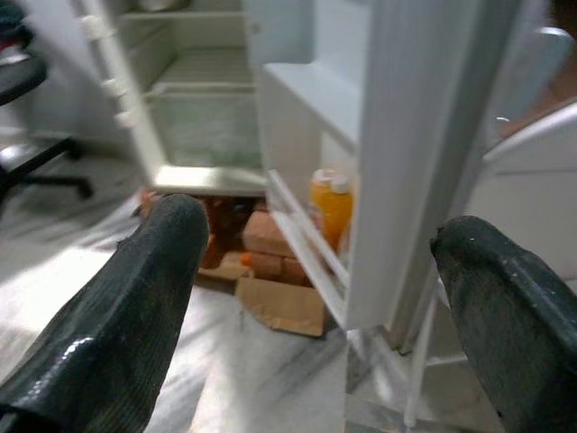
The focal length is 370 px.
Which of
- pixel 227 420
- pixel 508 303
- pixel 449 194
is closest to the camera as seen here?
pixel 508 303

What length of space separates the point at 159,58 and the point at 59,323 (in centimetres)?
102.3

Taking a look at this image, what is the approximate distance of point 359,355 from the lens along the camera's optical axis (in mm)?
856

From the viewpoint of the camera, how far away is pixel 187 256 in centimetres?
8.5

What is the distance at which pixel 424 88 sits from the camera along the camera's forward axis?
0.284 meters

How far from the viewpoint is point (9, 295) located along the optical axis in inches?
40.36

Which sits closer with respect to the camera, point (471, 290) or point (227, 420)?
point (471, 290)

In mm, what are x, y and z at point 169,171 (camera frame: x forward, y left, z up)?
(1014, 342, 113)

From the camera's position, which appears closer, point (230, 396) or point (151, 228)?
point (151, 228)

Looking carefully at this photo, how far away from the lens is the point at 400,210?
1.213ft

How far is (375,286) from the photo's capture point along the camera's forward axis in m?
0.462

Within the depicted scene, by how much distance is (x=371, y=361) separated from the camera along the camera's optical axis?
844 millimetres

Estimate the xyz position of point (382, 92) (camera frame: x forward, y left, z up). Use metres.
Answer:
(0.286, -0.075, 0.095)

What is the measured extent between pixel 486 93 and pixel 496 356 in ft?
0.874

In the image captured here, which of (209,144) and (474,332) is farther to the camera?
(209,144)

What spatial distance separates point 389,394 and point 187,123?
807mm

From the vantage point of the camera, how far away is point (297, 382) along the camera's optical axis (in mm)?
818

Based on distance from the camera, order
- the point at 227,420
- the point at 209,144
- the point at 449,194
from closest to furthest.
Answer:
1. the point at 449,194
2. the point at 227,420
3. the point at 209,144

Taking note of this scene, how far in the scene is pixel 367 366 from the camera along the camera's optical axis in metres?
0.836

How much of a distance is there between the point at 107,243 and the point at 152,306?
1242mm

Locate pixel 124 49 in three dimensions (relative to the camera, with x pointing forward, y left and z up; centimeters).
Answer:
(80.5, 37.4, 36.8)

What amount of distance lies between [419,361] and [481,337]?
600 mm

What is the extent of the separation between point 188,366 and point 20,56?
41.28 inches
